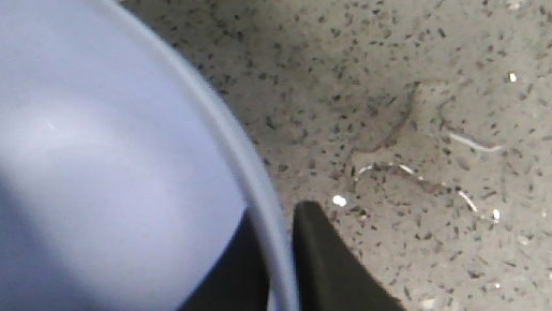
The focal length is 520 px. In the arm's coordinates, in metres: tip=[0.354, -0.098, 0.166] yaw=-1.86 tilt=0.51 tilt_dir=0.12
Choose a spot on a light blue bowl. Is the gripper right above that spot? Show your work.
Light blue bowl: pixel (68, 176)
Going straight down, the gripper lands at: (319, 218)
Gap right in the picture ~ -0.062 m
Gap up in the picture ~ 0.016 m
Picture right, in the arm's axes = (cos(yaw), sin(yaw)) = (cos(-1.86), sin(-1.86)) = (-0.285, -0.958)
Picture up, in the arm's axes = (-sin(yaw), cos(yaw)) = (0.958, -0.285)
Move = gap right * picture right + gap up * picture up = -0.062 * (-0.285, -0.958) + 0.016 * (0.958, -0.285) = (0.033, 0.055) m
Target = tip + move = (0.354, -0.098) + (0.033, 0.055) = (0.387, -0.043) m
Length of the move = sqrt(0.033**2 + 0.055**2) = 0.064 m
Lined up (within 0.02 m)? 0.064 >= 0.02, so no
